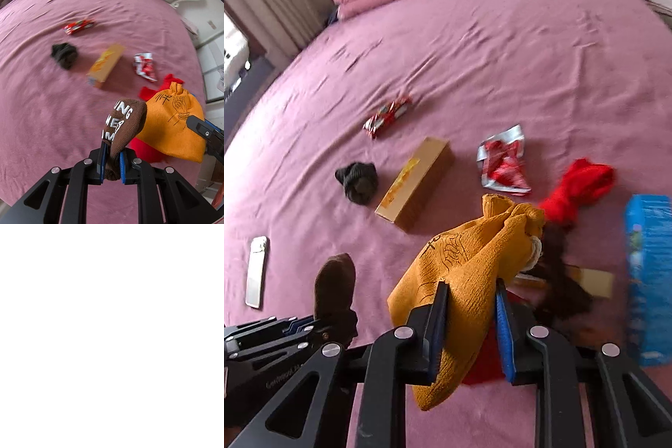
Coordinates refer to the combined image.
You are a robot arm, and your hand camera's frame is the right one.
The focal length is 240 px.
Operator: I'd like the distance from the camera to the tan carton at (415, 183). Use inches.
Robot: 11.0
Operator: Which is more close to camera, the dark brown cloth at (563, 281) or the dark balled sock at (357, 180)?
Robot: dark brown cloth
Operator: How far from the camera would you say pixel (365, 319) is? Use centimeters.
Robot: 27.6
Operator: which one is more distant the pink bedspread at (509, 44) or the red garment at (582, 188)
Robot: pink bedspread
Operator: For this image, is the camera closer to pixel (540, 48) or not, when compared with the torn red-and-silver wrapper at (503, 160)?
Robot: No
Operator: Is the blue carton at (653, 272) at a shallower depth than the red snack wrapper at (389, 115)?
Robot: Yes
